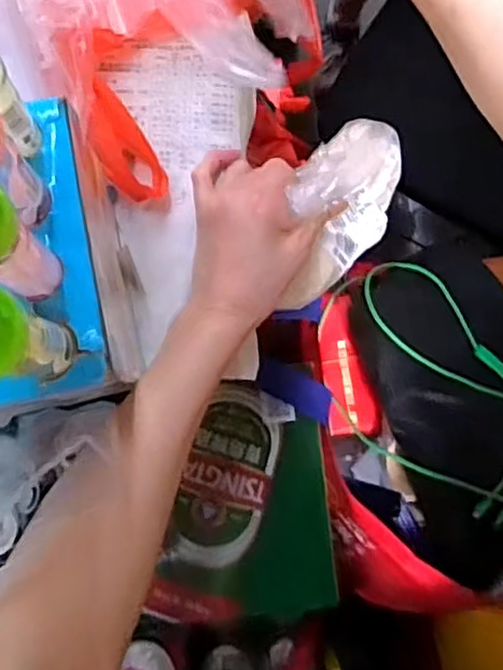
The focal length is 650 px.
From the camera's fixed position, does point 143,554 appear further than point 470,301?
No

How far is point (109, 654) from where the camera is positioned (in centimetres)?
31.9

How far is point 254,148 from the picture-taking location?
2.889ft

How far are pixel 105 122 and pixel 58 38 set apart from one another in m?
0.06

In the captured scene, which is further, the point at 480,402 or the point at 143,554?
the point at 480,402

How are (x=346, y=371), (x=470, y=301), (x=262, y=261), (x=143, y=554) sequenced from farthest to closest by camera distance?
(x=470, y=301)
(x=346, y=371)
(x=262, y=261)
(x=143, y=554)

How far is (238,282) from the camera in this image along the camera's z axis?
418 millimetres

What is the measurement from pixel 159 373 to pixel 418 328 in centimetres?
34.9

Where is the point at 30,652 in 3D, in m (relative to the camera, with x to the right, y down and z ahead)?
(-0.090, 0.124, 0.292)

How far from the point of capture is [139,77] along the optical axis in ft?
1.54

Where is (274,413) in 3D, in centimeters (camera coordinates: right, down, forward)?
(2.0, 6.6, 61.7)

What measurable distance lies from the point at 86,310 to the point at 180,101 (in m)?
0.24

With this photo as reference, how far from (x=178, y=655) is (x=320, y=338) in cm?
30.3

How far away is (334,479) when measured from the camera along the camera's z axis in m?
0.64

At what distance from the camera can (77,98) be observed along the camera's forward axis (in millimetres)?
405

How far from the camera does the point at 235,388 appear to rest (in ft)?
2.03

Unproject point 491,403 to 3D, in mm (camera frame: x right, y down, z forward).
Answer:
(233, 61, 663)

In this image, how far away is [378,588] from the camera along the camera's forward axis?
703mm

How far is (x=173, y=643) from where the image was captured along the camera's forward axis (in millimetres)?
614

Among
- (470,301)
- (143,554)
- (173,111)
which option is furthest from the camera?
(470,301)

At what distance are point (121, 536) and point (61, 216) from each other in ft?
0.52

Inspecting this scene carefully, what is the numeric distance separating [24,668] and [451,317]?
0.51m

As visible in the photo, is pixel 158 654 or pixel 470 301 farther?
pixel 470 301
